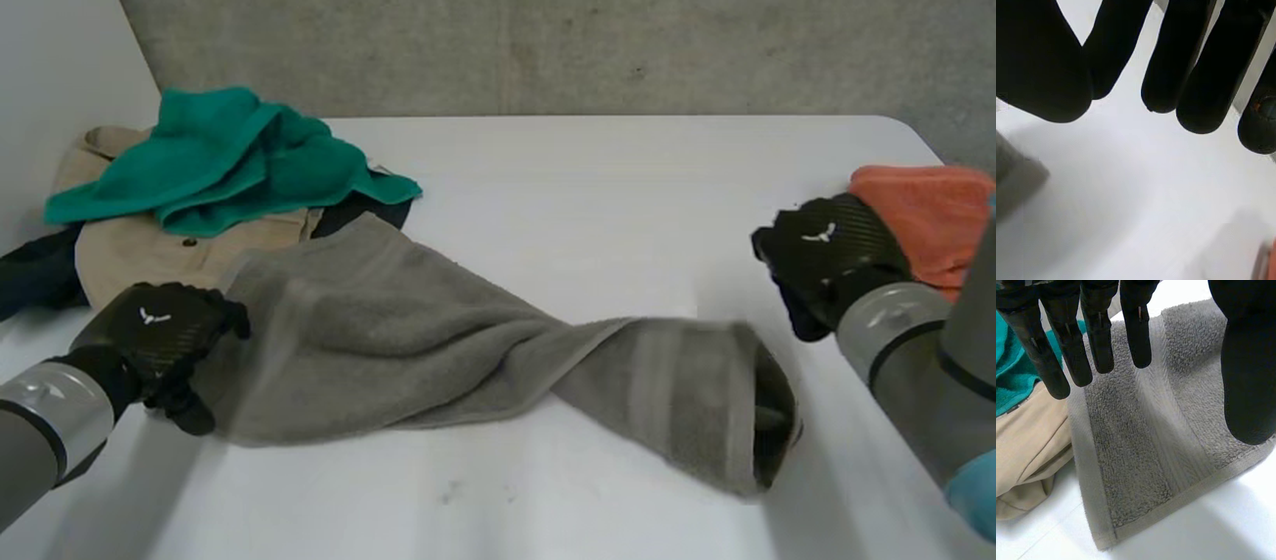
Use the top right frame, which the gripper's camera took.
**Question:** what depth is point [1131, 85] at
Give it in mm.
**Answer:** 426 millimeters.

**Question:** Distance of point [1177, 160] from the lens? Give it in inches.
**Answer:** 16.1 inches.

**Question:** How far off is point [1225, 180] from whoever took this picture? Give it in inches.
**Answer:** 18.4 inches.

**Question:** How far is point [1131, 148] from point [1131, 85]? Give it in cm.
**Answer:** 9.6 centimeters.

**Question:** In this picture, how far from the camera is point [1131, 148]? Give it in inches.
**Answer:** 14.1 inches.

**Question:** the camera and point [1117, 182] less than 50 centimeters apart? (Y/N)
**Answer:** Y.

